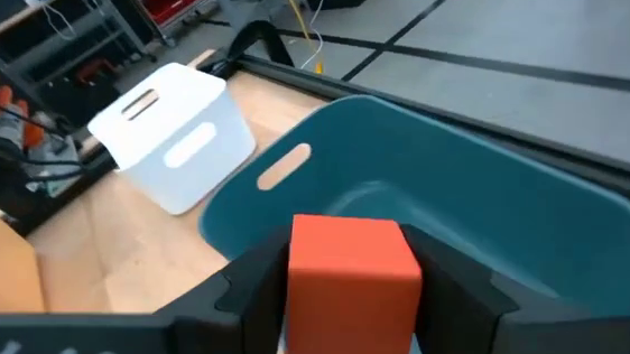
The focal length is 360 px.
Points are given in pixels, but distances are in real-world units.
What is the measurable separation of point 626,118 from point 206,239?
1470 mm

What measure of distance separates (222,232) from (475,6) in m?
2.269

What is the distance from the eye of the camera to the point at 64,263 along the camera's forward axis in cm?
39.9

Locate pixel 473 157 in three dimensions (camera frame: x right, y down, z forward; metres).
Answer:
(0.081, -0.010, 0.189)

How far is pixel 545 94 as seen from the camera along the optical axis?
1.401 metres

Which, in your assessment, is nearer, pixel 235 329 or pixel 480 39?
pixel 235 329

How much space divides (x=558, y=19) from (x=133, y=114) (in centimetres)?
191.5

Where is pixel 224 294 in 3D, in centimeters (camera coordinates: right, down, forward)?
(-1.6, 2.1, 6.4)

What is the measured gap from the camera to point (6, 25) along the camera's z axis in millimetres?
2929

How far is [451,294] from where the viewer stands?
2.84 inches

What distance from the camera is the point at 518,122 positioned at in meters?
1.354

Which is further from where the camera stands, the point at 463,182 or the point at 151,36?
the point at 151,36

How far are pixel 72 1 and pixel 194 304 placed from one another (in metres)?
4.038

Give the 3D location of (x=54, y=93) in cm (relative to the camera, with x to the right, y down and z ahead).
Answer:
(-240.0, -76.8, 324.1)

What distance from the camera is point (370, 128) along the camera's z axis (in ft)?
0.836

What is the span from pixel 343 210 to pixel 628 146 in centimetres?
126.3

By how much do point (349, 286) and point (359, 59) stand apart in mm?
2164

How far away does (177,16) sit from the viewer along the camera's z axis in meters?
3.496

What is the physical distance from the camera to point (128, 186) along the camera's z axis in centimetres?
46.2

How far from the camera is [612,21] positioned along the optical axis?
1.531 metres

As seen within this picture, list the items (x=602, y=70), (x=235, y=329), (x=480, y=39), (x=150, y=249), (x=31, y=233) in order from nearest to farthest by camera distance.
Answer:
(x=235, y=329)
(x=150, y=249)
(x=31, y=233)
(x=602, y=70)
(x=480, y=39)

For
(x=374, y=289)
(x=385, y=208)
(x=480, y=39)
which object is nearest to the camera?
(x=374, y=289)

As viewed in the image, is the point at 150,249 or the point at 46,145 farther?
the point at 46,145
